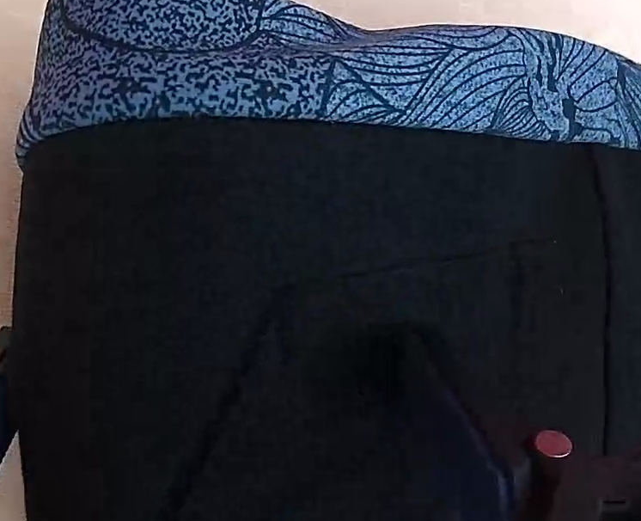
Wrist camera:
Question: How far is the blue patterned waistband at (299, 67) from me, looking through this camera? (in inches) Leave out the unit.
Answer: 3.8

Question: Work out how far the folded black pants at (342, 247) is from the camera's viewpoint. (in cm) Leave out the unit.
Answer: 10.4

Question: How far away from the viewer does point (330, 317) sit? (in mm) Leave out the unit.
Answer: 101

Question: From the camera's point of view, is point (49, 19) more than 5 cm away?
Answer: Yep.

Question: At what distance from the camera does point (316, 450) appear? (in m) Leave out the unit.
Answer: 0.099

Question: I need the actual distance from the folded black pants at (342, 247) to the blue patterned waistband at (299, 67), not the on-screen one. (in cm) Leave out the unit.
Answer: 3.5

